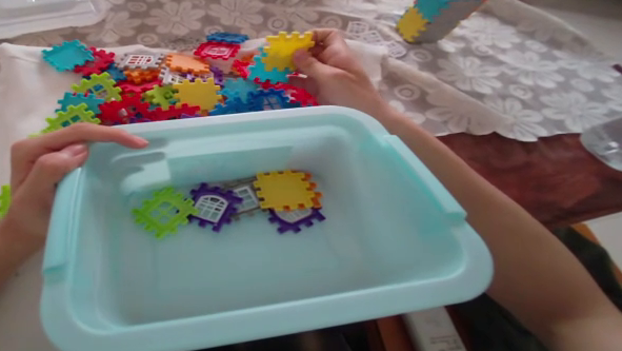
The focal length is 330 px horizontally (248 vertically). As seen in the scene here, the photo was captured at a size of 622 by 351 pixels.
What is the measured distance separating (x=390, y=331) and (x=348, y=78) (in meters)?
0.576

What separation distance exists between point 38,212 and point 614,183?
60.8cm

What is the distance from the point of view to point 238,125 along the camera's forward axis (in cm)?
26.9

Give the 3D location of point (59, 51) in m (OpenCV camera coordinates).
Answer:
(-0.294, -0.190, 0.308)

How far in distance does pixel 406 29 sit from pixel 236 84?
293 mm

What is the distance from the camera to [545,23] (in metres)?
0.611

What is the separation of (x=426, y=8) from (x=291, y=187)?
37.8cm

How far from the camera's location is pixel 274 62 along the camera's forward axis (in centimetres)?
32.3

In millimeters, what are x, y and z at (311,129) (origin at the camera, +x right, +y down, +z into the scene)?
(0, -54, 302)

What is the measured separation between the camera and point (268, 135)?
293 millimetres

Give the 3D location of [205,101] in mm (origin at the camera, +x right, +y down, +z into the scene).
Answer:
(-112, -106, 341)

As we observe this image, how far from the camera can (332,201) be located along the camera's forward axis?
353 millimetres

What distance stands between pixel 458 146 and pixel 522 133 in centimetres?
9.0

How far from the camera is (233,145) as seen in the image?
11.35 inches

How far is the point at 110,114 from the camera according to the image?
30.7 centimetres

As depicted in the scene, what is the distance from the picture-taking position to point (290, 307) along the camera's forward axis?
192 mm

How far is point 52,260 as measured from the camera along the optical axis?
0.164 metres
